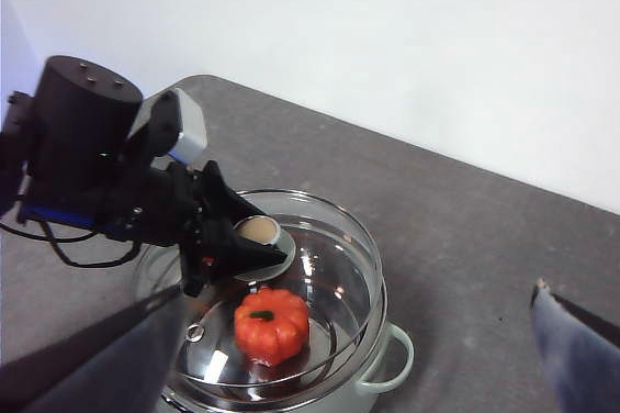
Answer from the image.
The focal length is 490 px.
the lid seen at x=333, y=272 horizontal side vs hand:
Left
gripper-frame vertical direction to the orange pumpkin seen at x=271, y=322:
Down
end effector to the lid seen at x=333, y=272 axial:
389 millimetres
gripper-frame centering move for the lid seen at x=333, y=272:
Left 30 millimetres / down 211 millimetres
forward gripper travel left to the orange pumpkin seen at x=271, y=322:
309 millimetres
